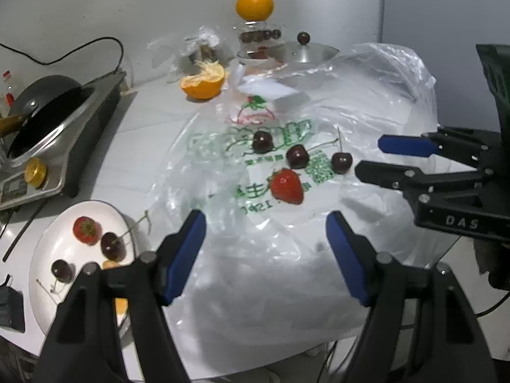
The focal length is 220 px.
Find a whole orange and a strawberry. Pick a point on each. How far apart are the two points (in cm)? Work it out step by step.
Whole orange: at (254, 5), depth ≈ 42.5 cm
Strawberry: at (287, 186), depth ≈ 21.8 cm
Gap in the image plane ≈ 39.8 cm
Depth gap = 42.5 - 21.8 = 20.7 cm
Distance = sqrt(gap in the image plane^2 + depth gap^2) = sqrt(39.8^2 + 20.7^2) = 44.9 cm
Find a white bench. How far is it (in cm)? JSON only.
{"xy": [152, 129], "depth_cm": 36.4}
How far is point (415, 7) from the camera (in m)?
0.36
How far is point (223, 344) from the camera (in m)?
0.12
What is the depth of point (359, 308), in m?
0.14
